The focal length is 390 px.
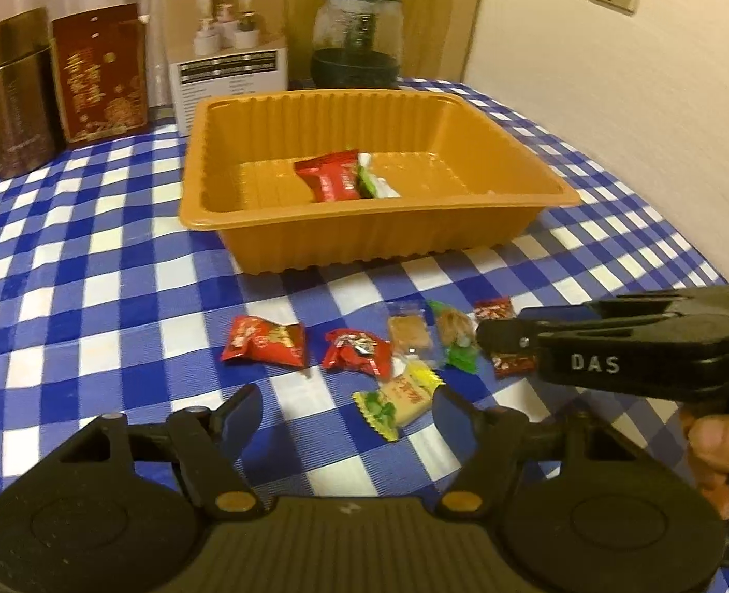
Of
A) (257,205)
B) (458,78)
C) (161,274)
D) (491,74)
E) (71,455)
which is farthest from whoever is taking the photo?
(458,78)

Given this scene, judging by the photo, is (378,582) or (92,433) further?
(92,433)

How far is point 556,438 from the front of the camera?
8.4 cm

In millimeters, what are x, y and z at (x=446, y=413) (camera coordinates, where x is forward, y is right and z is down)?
(125, 28, 40)

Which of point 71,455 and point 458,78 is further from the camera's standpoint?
point 458,78

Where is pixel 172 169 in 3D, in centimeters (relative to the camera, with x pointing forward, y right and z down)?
(33.4, -18.9, -12.6)

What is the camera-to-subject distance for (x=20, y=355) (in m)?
0.169

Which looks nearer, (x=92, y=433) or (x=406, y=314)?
(x=92, y=433)

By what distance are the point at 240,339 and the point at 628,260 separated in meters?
0.360

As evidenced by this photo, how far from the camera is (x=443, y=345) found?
0.700ft

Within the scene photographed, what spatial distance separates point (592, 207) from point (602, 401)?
0.273m

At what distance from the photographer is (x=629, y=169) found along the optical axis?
443 millimetres

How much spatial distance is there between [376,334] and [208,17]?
363mm

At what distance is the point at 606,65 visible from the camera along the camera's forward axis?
1.338 feet

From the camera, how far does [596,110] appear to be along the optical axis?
458 mm

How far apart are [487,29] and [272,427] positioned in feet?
2.428

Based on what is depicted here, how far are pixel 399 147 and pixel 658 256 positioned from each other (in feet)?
1.057

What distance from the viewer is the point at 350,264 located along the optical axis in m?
0.266

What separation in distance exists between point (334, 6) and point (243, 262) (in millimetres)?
388

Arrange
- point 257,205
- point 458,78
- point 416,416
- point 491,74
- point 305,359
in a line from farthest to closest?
point 458,78, point 491,74, point 257,205, point 305,359, point 416,416

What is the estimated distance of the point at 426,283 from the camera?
0.863 feet

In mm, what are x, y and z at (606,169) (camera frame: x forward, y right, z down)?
(482, 370, -192)

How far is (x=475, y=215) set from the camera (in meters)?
0.250
